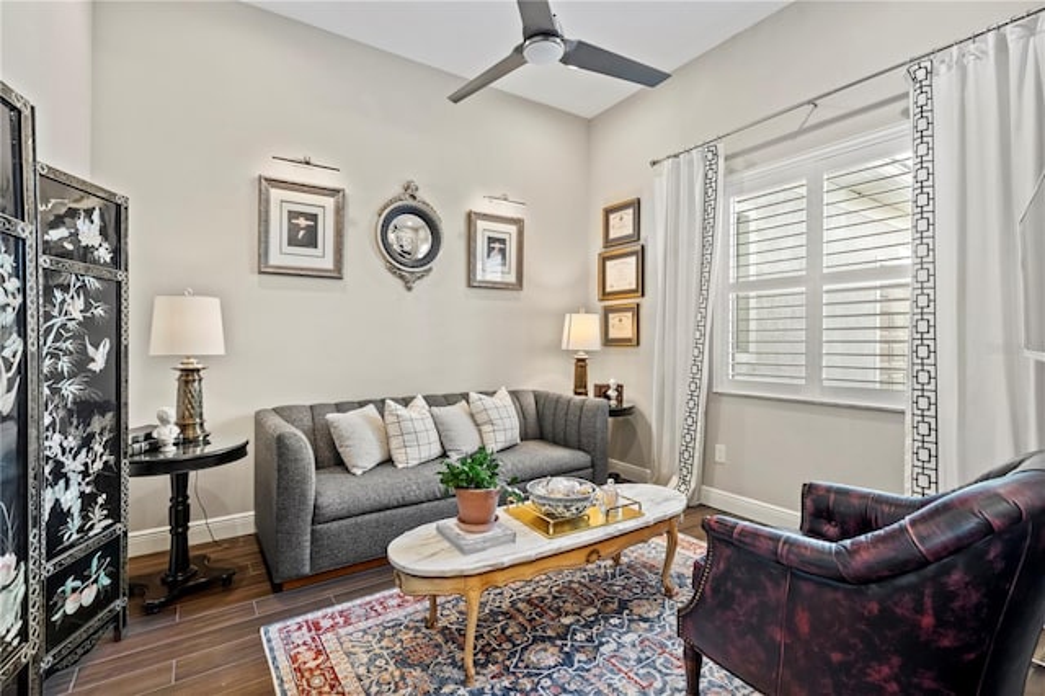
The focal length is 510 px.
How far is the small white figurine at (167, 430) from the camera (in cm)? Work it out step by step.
Opposite edges: (171, 408), (161, 451)
Actual size ≈ 20.8 cm
Size in pixels = √((171 - 161)² + (451 - 408)²) = 44 px
Distance = focal length × actual size / size in pixels = 510 × 20.8 / 44 = 241.1 cm
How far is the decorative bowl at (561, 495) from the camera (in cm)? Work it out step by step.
Opposite edges: (526, 493), (597, 493)
Actual size ≈ 29.3 cm
Size in pixels = 597 - 526 = 71 px
Distance = focal length × actual size / size in pixels = 510 × 29.3 / 71 = 210.5 cm
